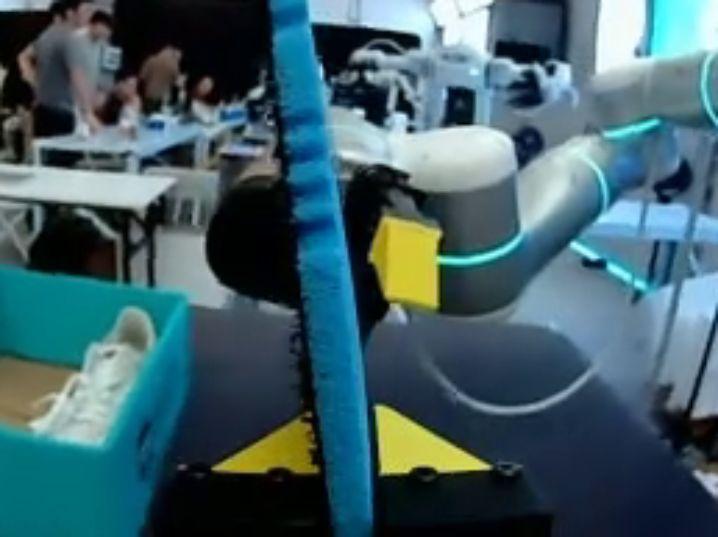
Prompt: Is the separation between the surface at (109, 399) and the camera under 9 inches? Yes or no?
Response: No

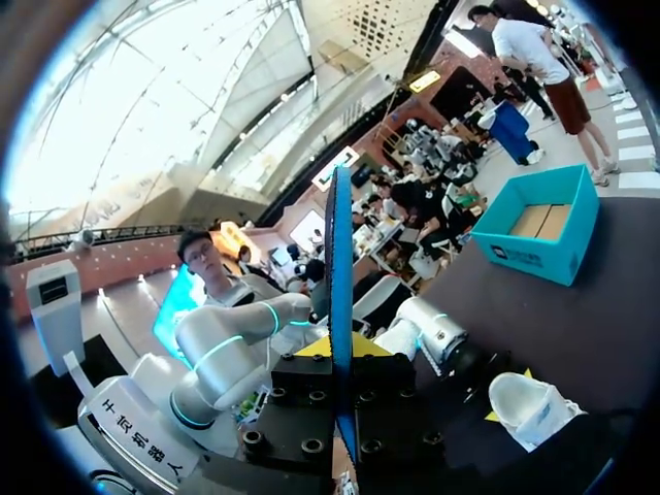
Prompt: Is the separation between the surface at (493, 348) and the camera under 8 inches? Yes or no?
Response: No

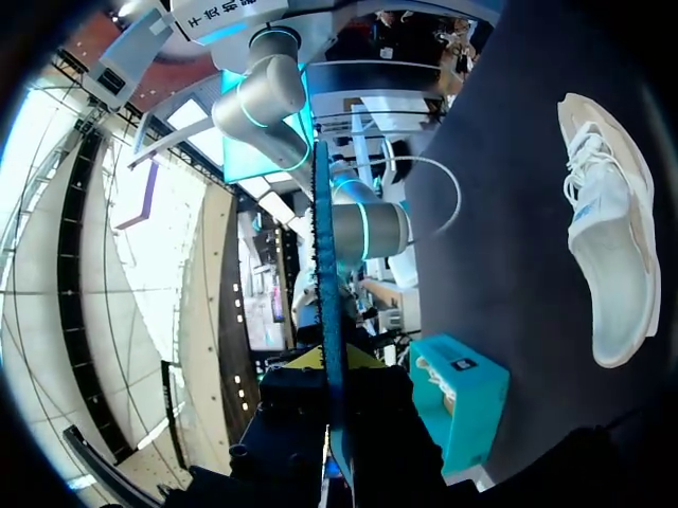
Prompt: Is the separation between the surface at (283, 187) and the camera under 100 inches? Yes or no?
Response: No

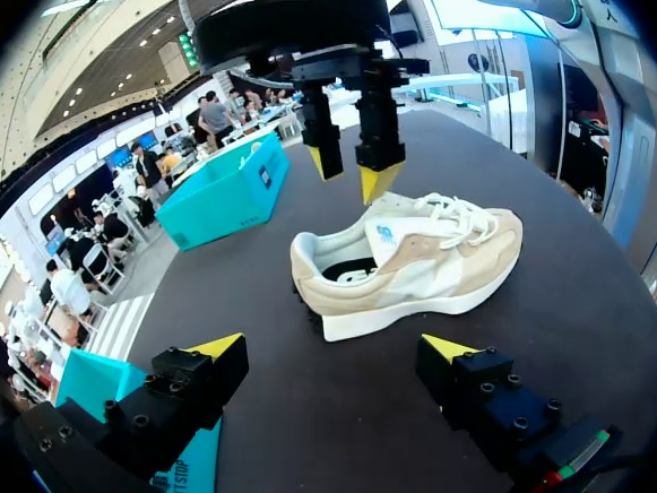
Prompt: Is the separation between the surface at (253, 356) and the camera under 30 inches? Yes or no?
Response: Yes

